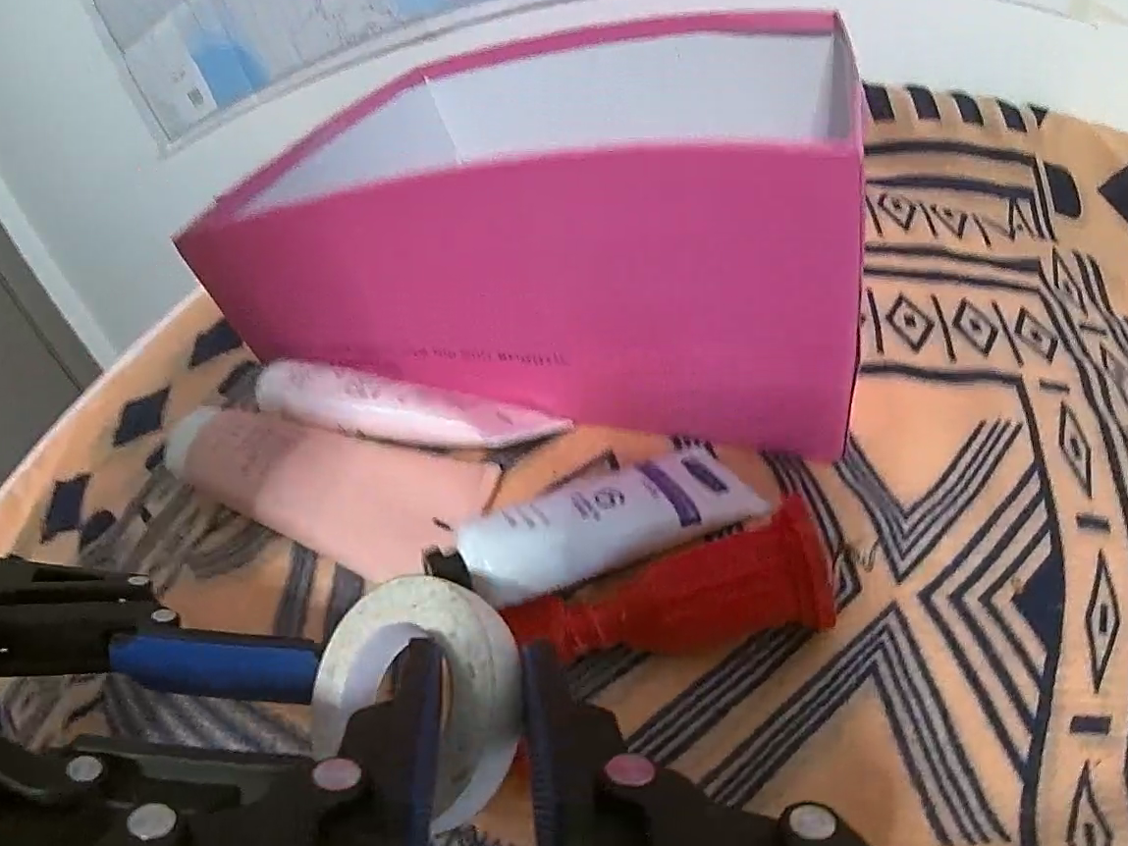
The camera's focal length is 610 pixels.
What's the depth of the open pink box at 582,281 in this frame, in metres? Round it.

approx. 0.17 metres

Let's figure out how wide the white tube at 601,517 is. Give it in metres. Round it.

approx. 0.03 metres

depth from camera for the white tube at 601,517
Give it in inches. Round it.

approx. 6 inches

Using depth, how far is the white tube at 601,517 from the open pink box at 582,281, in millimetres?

approx. 69 millimetres

